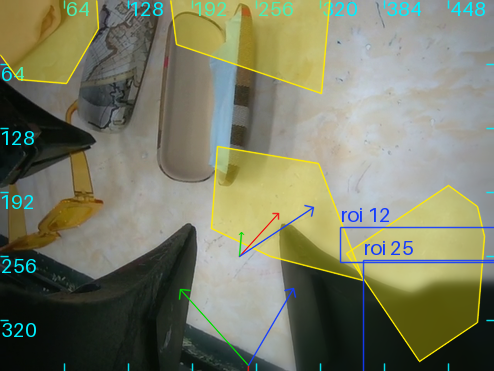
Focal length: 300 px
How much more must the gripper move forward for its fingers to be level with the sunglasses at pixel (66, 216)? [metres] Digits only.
0.100

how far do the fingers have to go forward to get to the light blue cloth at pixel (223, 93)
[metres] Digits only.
0.167

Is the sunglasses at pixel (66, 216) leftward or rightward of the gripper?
left

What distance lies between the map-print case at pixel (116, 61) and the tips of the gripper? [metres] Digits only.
0.268

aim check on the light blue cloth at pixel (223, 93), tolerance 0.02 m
No.

